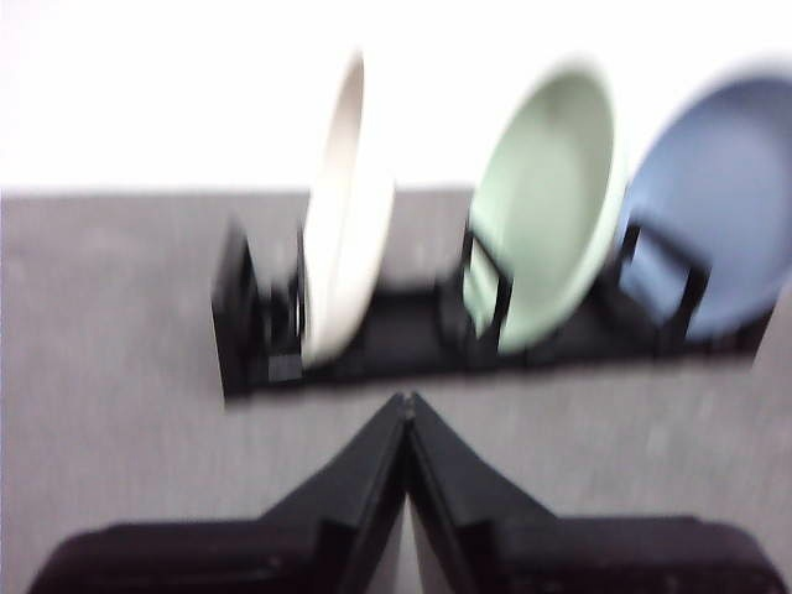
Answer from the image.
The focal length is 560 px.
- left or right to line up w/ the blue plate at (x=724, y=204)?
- right
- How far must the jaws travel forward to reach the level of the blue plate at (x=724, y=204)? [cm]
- 34.7 centimetres
